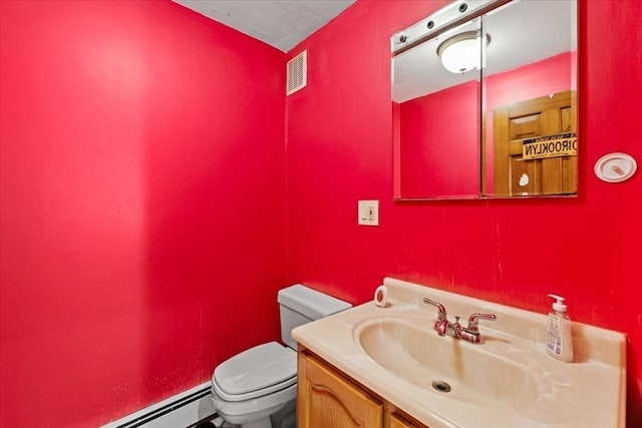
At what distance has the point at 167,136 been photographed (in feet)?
4.37

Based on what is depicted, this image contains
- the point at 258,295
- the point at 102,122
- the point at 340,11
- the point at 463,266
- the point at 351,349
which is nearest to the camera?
the point at 351,349

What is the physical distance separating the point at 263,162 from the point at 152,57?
0.72 meters

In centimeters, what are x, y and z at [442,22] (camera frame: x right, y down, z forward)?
(46, -72, 103)

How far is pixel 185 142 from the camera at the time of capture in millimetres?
1387

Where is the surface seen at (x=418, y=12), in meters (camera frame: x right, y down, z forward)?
(0.39, -0.81, 1.10)

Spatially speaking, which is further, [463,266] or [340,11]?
[340,11]

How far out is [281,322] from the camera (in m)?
1.61

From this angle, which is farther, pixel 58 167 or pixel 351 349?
pixel 58 167

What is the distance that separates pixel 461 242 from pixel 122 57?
1.60 m

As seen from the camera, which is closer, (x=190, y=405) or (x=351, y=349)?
(x=351, y=349)

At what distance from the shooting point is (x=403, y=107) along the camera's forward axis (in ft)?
3.81

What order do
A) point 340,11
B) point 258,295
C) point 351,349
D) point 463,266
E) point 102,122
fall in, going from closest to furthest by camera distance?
point 351,349 < point 463,266 < point 102,122 < point 340,11 < point 258,295

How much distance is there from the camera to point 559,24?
797mm

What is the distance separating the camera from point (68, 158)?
1101mm

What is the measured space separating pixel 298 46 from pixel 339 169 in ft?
2.80

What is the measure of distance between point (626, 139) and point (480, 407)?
0.75 metres

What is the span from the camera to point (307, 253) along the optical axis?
1629mm

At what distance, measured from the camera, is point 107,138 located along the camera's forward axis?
118cm

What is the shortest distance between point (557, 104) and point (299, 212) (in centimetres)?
125

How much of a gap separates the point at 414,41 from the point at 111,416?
2.06m

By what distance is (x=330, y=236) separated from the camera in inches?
58.3

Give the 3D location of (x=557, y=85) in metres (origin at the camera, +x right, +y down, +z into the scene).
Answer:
(0.68, -0.37, 0.80)
